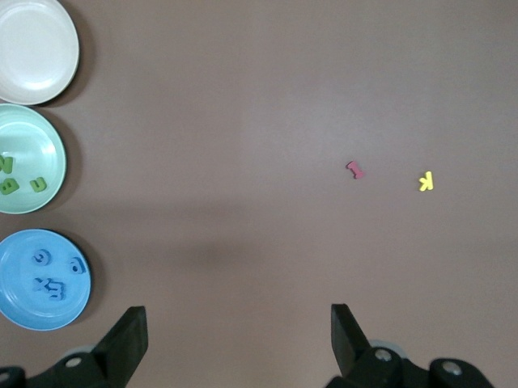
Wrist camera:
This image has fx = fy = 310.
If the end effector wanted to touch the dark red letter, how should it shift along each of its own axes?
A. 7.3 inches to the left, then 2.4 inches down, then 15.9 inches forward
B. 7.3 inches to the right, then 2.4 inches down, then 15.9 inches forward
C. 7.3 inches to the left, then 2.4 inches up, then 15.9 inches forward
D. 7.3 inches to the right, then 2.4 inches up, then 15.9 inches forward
D.
